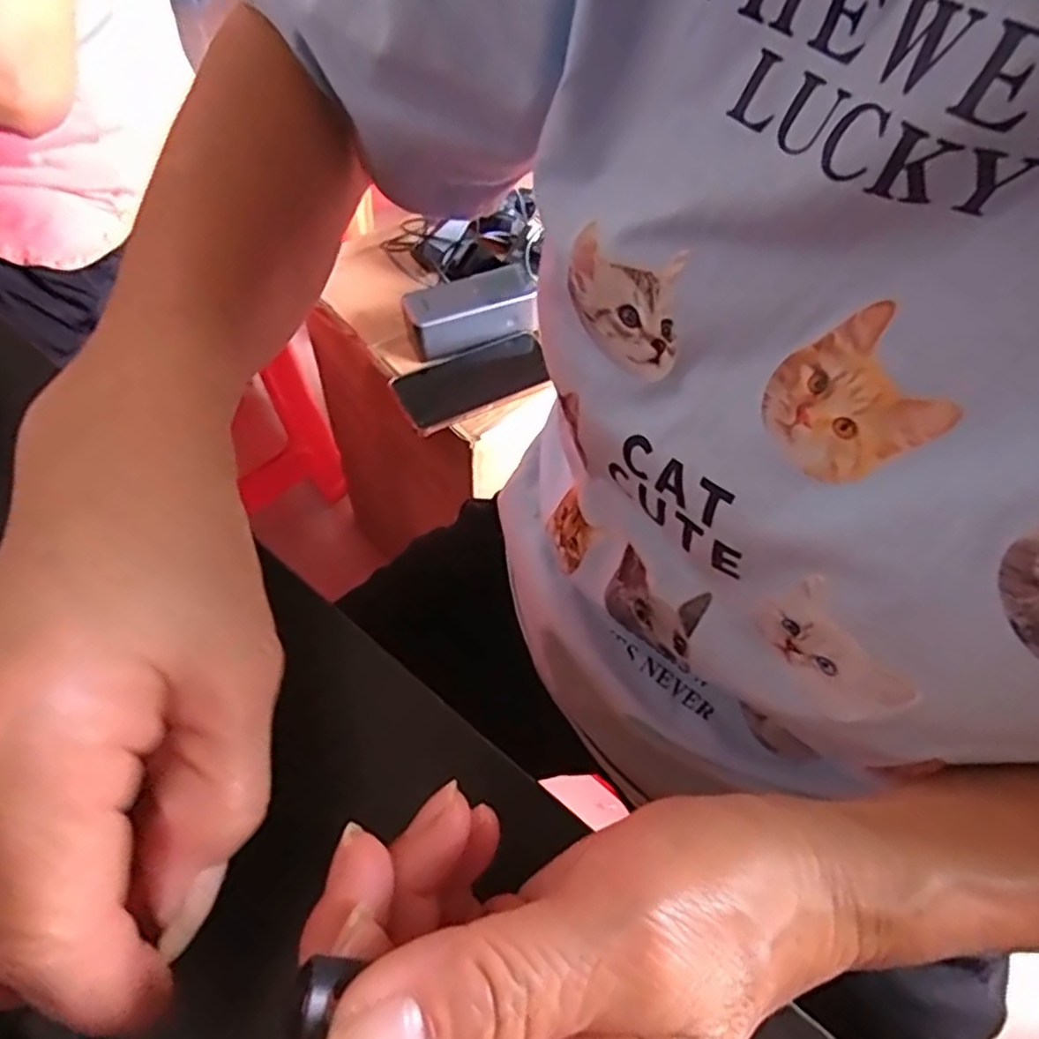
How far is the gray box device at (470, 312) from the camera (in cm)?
68.1
